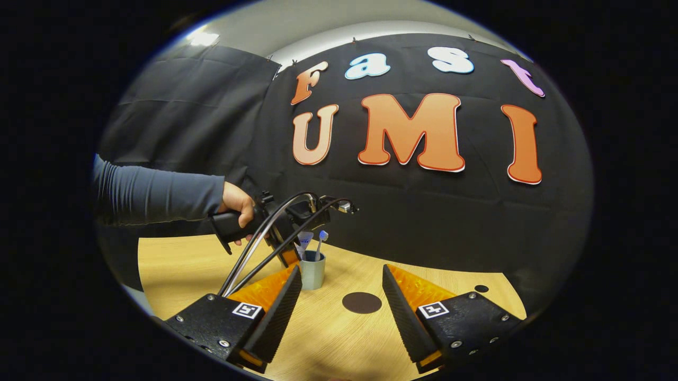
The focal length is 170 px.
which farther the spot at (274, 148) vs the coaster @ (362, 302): The spot at (274, 148).
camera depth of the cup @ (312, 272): 35.0 centimetres.
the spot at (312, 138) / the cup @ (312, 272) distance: 62.2 centimetres.
